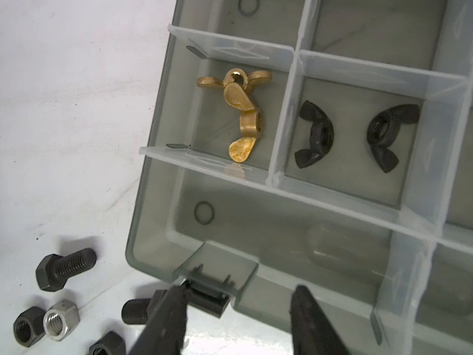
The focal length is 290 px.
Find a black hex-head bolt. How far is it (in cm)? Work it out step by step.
Location: (58, 268)
Opposite edges: (36, 275), (94, 265)
Span in pixels = sqrt((94 - 36)^2 + (275 - 265)^2) = 59 px
True span: about 4.3 cm
Distance = focal length * true span / span in pixels = 290 * 4.3 / 59 = 21.1 cm
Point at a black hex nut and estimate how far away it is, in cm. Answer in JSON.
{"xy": [29, 332], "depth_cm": 24.6}
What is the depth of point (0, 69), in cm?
26.9
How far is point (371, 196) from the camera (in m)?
0.181
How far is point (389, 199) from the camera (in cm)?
17.8
